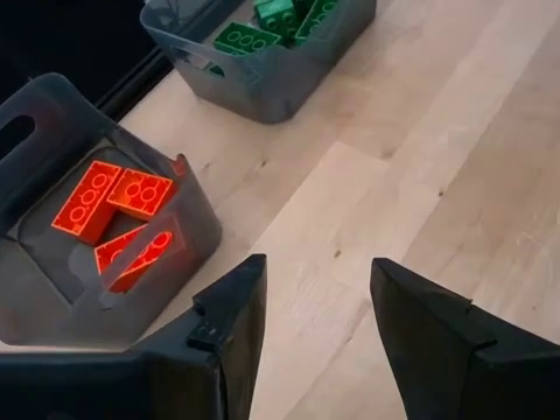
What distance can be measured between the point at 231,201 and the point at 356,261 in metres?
0.109

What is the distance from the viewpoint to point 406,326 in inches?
3.13

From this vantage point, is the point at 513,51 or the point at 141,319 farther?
the point at 513,51

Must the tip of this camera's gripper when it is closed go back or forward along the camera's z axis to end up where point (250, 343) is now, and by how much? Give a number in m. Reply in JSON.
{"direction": "back", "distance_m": 0.026}

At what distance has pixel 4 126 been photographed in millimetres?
297

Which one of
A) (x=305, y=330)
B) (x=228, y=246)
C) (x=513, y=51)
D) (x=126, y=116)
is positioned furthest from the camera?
(x=126, y=116)

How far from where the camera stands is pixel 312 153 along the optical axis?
30.4 cm

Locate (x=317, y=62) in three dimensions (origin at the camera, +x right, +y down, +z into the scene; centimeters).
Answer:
(3.2, -12.3, 31.6)

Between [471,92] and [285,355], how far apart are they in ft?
0.804

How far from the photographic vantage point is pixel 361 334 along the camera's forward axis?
0.758 feet

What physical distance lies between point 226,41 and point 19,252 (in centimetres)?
26.5

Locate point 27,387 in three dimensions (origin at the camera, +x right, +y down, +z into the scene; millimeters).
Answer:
(-24, 17, 36)

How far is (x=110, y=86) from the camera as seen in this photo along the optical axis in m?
0.386

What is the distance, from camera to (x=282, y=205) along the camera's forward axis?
288mm

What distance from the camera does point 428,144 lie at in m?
0.284

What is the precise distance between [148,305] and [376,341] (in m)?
0.147

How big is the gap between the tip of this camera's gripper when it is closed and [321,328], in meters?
0.141

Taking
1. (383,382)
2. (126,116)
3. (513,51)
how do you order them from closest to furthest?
1. (383,382)
2. (513,51)
3. (126,116)

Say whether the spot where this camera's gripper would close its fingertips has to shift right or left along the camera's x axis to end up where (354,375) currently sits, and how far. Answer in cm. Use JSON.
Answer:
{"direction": "right", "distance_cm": 3.3}

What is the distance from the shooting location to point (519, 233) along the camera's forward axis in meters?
0.238

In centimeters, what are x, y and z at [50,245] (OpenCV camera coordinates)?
(-19.4, 3.0, 31.9)

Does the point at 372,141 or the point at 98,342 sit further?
the point at 372,141

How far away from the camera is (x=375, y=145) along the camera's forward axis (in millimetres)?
294

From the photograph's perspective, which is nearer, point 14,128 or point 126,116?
point 14,128

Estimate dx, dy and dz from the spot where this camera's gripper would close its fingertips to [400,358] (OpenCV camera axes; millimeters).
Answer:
(16, 13, -26)

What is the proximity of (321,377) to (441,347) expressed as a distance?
0.176m

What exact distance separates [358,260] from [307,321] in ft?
0.173
